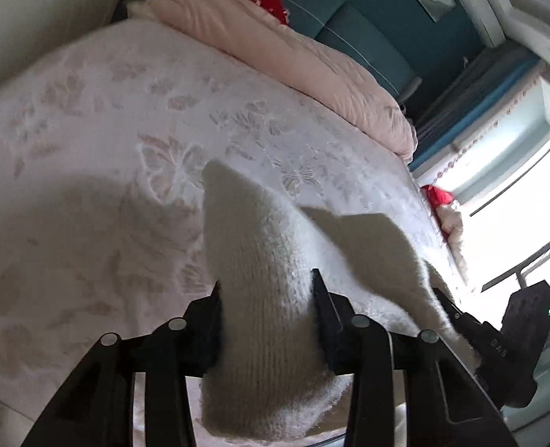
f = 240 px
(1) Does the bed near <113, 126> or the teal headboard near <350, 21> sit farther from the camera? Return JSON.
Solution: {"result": "teal headboard"}
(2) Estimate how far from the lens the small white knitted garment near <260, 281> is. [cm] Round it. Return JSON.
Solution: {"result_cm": 10}
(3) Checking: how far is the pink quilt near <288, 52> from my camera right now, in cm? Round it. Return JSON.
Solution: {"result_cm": 74}
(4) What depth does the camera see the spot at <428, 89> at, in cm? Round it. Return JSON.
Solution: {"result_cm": 172}
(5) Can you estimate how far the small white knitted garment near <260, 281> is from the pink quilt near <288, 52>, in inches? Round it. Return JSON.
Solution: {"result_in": 37}
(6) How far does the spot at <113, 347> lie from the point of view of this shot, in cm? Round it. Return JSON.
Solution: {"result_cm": 6}
